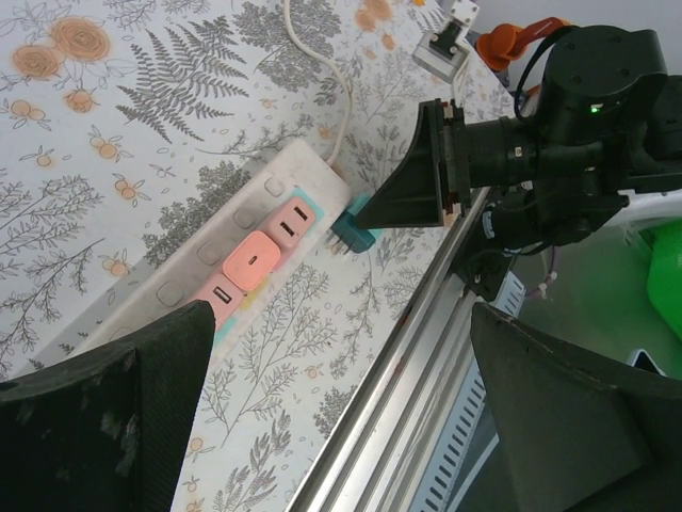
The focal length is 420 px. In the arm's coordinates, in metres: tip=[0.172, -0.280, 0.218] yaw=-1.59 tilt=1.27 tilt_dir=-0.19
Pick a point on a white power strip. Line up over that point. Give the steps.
White power strip: at (296, 173)
Going straight down, the gripper lands at: (208, 362)
Gap right in the image ≈ 0.050 m
Gap up in the image ≈ 0.164 m
Image right, in the arm's axes = (cos(yaw), sin(yaw)) = (cos(-1.59), sin(-1.59)) = (-0.019, -1.000)
Image up, in the arm's axes = (-sin(yaw), cos(yaw)) = (1.000, -0.019)
Move = gap right · image right + gap up · image up = 0.050 · (-0.019, -1.000) + 0.164 · (1.000, -0.019) = (0.163, -0.053) m
Goal = tip + move = (0.172, -0.280) + (0.163, -0.053) = (0.335, -0.333) m
Distance to move = √(0.163² + (-0.053)²) = 0.171 m
Lined up already (within 0.02 m)? 0.171 ≥ 0.02, so no
